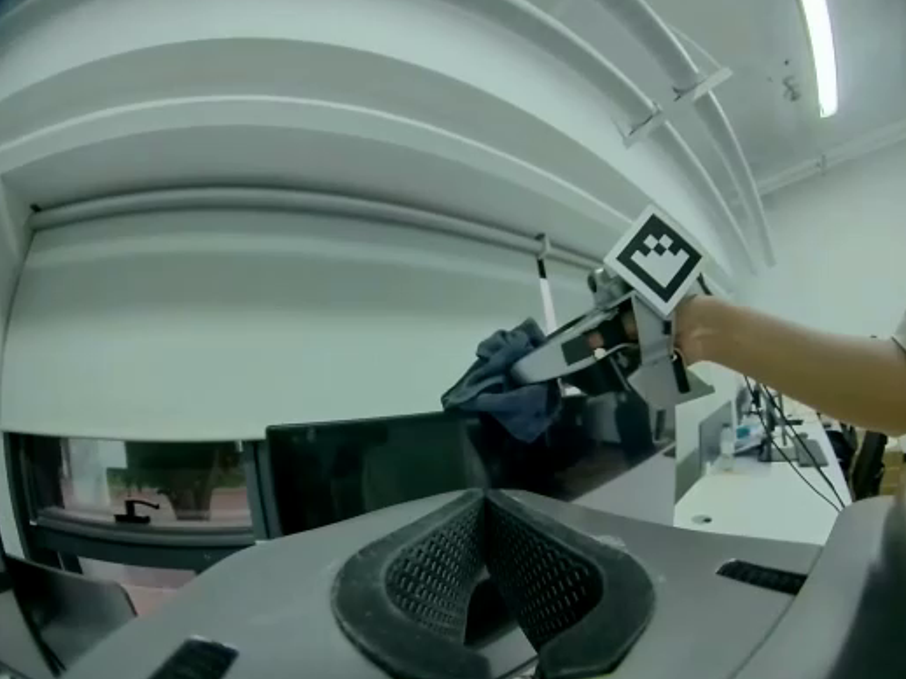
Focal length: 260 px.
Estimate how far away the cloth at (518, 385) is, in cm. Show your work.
Actual size ≈ 9.4 cm
Opposite edges: (476, 355), (557, 413)
Size in the image = √((557 − 476)² + (413 − 355)²) = 100 px
Depth = focal length × actual size ÷ size in the image = 260 × 9.4 ÷ 100 = 24.4 cm
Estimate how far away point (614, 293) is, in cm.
20.4
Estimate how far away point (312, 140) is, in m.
0.43
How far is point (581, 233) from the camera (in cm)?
93.2
